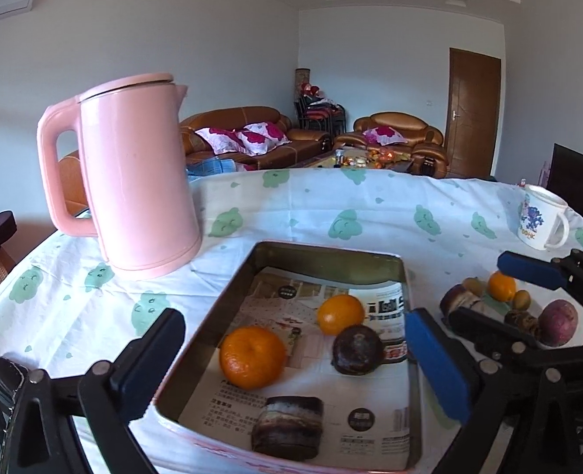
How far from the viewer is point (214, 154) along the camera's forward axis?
215.0 cm

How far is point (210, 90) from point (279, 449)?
3.299m

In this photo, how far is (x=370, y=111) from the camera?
3842 mm

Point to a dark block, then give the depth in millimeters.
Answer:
(289, 427), 114 millimeters

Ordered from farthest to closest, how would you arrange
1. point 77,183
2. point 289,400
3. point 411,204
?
point 77,183, point 411,204, point 289,400

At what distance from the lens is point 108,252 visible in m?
0.270

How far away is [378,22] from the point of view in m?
3.073

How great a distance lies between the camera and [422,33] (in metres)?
2.857

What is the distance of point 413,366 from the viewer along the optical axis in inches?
6.92

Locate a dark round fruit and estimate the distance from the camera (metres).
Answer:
(358, 349), 0.176 metres

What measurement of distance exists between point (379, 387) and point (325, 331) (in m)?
0.063

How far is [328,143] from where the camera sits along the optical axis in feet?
11.481

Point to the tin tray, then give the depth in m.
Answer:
[328,252], 0.261 m

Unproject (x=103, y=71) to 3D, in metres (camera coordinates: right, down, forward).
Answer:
(-1.641, -1.429, 1.540)

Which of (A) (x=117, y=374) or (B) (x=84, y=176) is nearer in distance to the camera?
(A) (x=117, y=374)

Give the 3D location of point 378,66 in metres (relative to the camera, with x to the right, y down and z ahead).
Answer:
(1.377, -2.697, 3.449)

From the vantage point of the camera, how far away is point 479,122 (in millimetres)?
3095

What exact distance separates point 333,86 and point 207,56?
7.416 feet

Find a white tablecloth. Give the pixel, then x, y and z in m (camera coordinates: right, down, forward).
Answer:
[389, 207], at (0.160, -0.049, 0.415)

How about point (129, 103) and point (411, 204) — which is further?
point (411, 204)

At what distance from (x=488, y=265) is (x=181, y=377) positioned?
1.238 ft
